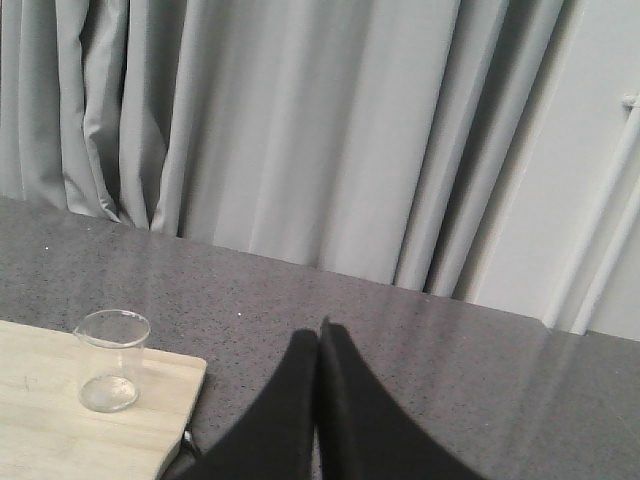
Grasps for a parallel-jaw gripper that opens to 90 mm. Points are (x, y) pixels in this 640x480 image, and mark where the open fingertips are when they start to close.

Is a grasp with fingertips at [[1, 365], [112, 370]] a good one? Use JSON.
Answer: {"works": false, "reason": "finger_hits_object"}

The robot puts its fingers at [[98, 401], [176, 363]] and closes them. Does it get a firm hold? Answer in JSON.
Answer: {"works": false, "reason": "slips"}

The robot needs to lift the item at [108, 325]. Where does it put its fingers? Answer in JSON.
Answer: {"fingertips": [[55, 361], [159, 360]]}

